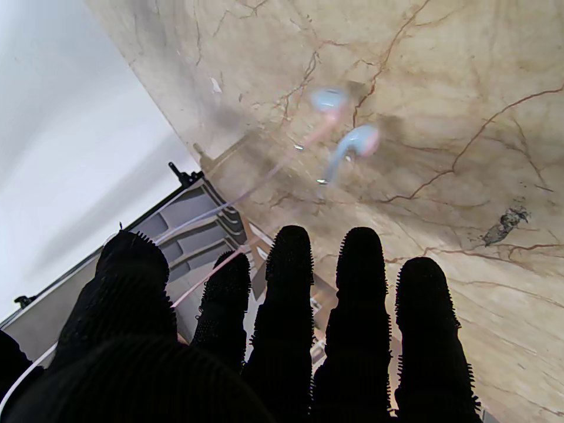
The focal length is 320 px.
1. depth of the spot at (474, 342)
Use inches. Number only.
11.4
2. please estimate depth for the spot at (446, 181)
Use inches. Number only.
7.3
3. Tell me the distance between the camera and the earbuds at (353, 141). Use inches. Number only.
9.2
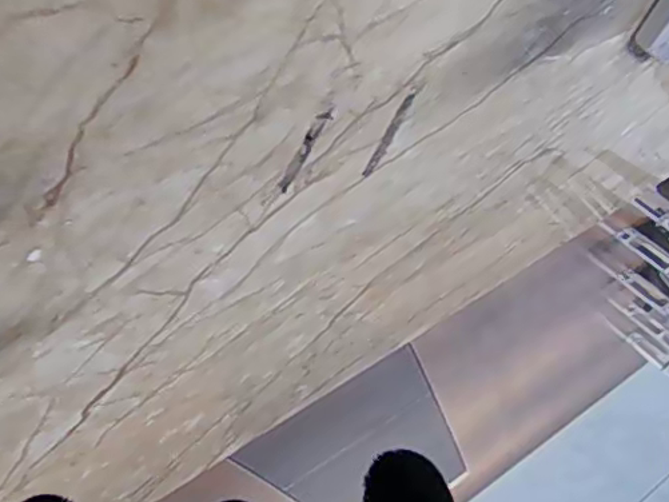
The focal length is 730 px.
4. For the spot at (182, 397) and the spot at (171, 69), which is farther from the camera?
spot at (182, 397)
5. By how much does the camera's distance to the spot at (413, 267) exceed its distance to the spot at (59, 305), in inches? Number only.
9.4
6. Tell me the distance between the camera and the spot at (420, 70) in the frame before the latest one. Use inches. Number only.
6.0
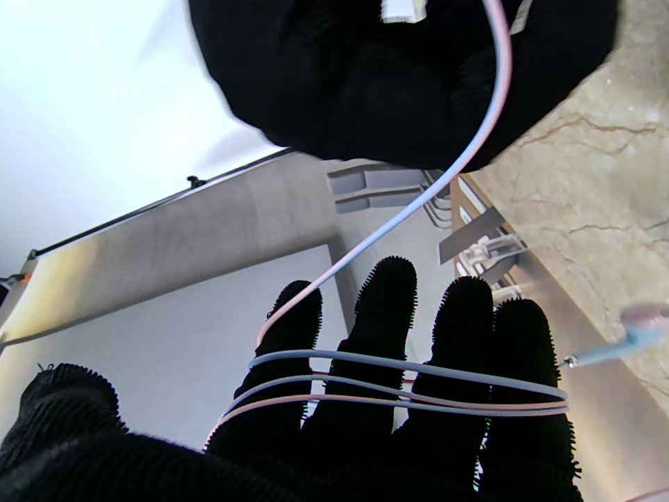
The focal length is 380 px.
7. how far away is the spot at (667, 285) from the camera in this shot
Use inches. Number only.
12.5
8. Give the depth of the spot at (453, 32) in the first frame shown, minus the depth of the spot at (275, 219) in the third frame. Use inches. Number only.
-30.4
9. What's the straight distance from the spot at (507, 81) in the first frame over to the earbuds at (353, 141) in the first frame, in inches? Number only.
4.4
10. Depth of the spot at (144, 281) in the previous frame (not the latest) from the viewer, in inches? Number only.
11.1
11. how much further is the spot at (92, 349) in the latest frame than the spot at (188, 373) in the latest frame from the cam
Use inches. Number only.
4.6
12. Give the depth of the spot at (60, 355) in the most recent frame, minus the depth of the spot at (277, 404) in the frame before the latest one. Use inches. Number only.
9.9
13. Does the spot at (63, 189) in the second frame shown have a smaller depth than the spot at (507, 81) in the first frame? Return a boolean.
False
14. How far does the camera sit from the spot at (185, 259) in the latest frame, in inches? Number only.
35.0
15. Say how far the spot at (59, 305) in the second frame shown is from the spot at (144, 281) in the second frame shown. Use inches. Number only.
1.5
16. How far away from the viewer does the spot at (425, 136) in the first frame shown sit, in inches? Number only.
6.9
